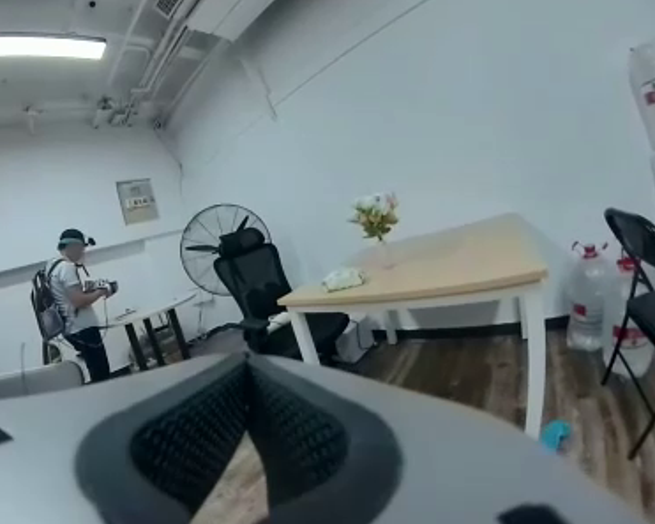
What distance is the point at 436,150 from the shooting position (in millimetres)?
1578

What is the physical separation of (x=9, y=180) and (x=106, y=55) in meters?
1.655

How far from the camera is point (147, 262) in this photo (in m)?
2.654

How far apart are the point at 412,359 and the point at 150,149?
3.601m

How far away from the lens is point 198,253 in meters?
2.011

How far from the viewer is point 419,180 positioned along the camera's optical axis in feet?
5.554

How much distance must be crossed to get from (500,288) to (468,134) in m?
1.133

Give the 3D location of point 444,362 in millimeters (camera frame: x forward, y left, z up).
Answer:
(1655, -736, -623)

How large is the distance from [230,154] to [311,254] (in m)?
1.363

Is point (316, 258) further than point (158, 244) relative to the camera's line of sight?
No

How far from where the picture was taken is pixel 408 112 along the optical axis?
1.575 meters

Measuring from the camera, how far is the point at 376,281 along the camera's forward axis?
1093mm

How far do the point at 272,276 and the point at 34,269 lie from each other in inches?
95.30

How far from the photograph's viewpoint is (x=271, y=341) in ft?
5.135

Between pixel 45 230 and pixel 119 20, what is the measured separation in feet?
7.247

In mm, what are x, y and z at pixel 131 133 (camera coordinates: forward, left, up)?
(2496, 2399, 1617)

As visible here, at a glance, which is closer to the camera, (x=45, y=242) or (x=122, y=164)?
(x=45, y=242)

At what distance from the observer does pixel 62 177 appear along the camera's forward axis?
72.35 inches

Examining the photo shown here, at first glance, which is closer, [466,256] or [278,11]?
[466,256]

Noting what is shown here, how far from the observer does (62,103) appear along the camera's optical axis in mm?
1539

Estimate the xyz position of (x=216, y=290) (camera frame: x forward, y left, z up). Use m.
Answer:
(2.106, 0.919, -0.255)
